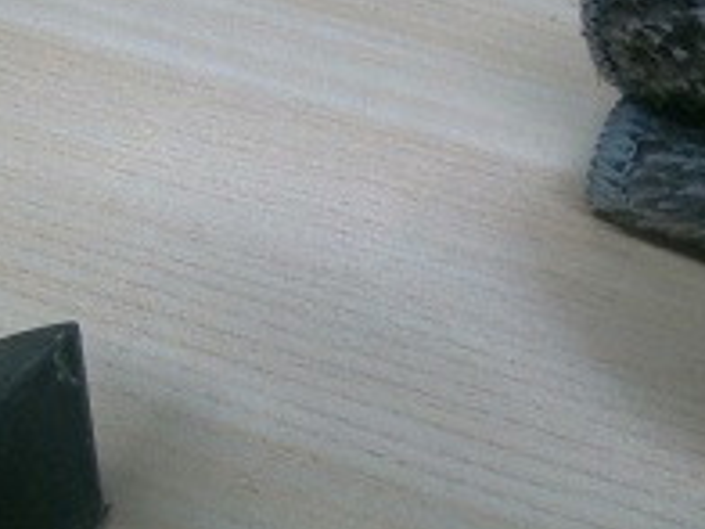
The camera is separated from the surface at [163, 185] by 12 centimeters.
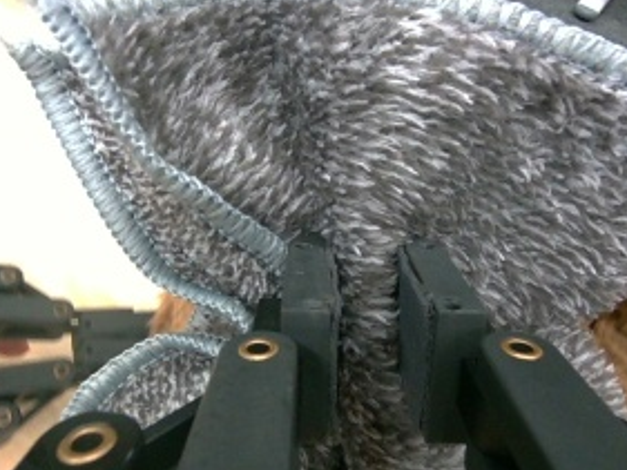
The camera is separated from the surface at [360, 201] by 10 centimeters.
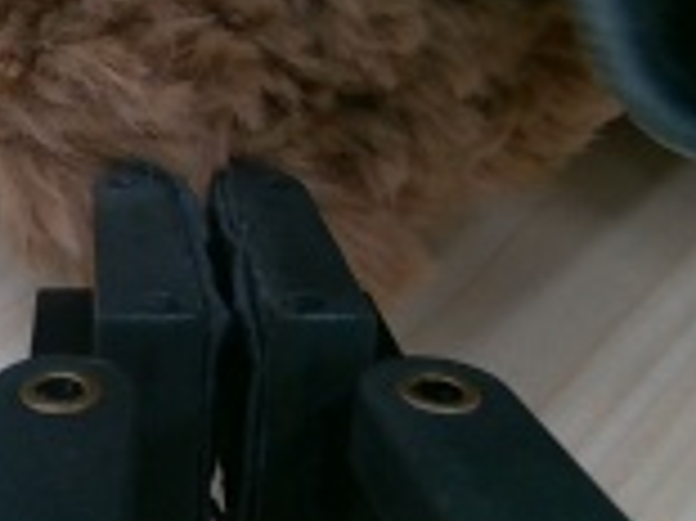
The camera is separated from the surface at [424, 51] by 12 centimeters.
